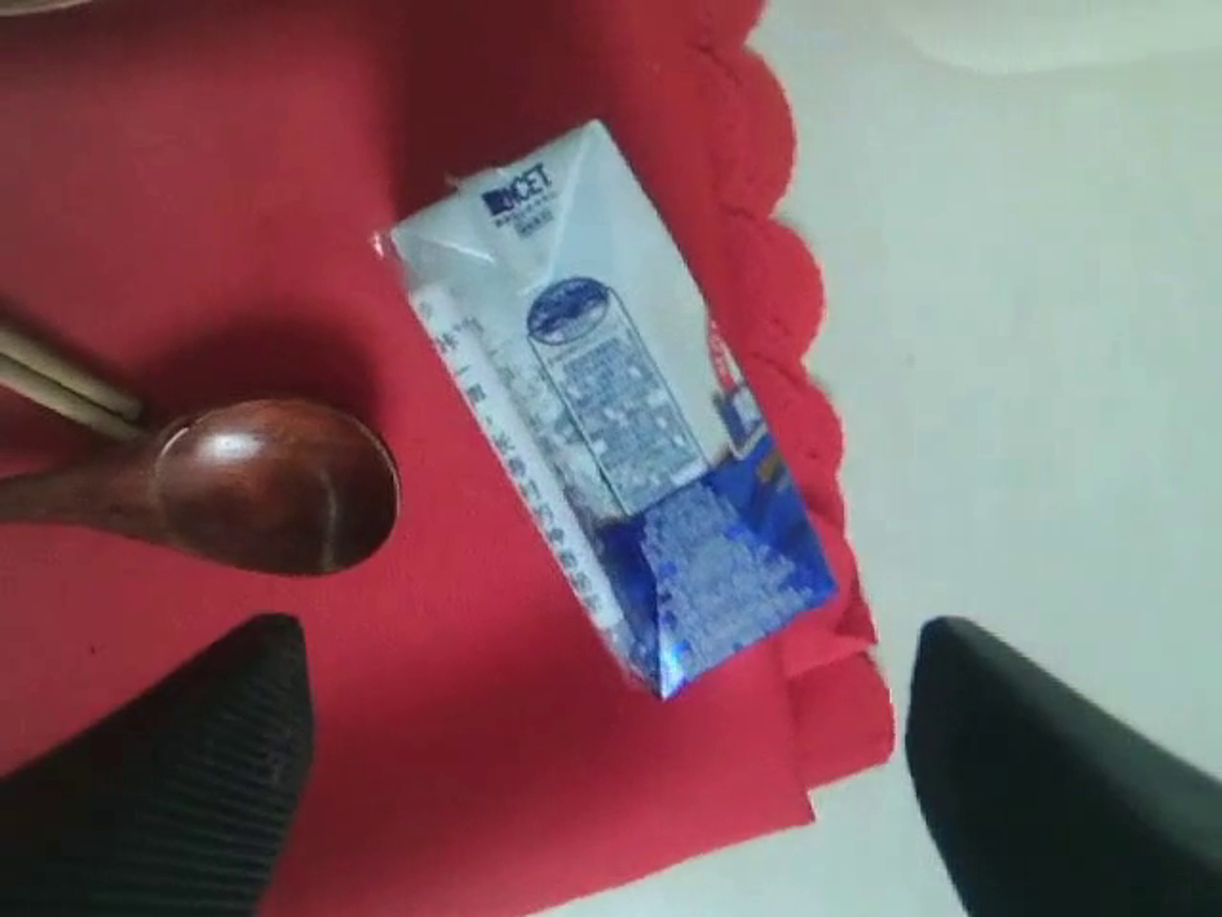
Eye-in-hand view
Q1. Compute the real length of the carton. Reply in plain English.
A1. I'd say 102 millimeters.

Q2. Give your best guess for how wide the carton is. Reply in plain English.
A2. My estimate is 50 millimeters.

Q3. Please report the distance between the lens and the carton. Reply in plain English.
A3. 168 millimeters or so.

